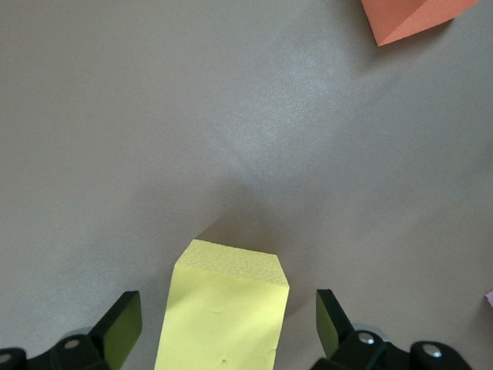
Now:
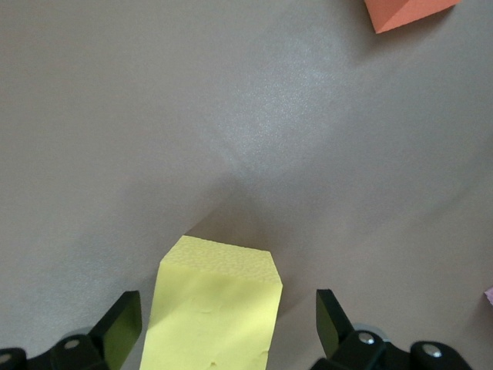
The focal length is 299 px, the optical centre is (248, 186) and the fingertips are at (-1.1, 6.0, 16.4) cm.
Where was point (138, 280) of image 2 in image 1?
[150, 282]
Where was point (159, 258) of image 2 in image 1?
[172, 261]
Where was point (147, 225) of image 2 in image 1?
[159, 229]
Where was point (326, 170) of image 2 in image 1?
[330, 177]
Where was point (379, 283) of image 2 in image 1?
[382, 285]
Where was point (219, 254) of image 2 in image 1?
[228, 257]
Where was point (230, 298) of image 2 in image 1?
[240, 299]
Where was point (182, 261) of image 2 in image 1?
[195, 264]
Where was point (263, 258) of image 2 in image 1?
[270, 261]
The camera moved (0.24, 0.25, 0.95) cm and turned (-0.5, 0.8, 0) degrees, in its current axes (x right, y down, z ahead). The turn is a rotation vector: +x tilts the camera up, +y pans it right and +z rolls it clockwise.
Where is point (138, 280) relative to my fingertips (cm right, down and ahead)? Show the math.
Match in image 1: (150, 282)
Lens distortion: small
With the camera's turn undone = (150, 282) rotated by (0.5, -0.8, 0) degrees = (146, 280)
Parallax in x = 146 - 138 = 8 px, too small to triangulate
Depth ≈ 19.9 cm
Right of the camera ≈ -7.4 cm
Down from the camera ≈ 6.4 cm
Offset = (right, down, depth) - fingertips = (-7.4, 6.4, 19.9) - (-1.1, 6.0, 16.4) = (-6.3, 0.4, 3.5) cm
Between the fingers? no
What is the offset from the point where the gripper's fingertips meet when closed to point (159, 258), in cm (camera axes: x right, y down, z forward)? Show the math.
Match in image 1: (172, 261)
Lens distortion: small
With the camera's turn undone = (172, 261) rotated by (0.5, -0.8, 0) degrees = (168, 259)
Parallax in x = 168 - 159 = 9 px, too small to triangulate
Depth ≈ 19.9 cm
Right of the camera = (x - centre x) * depth / focal length = (159 - 248) * 19.9 / 299 = -5.9 cm
Down from the camera = (y - centre y) * depth / focal length = (258 - 186) * 19.9 / 299 = 4.8 cm
Offset = (right, down, depth) - fingertips = (-5.9, 4.8, 19.9) - (-1.1, 6.0, 16.4) = (-4.8, -1.2, 3.5) cm
Between the fingers? no
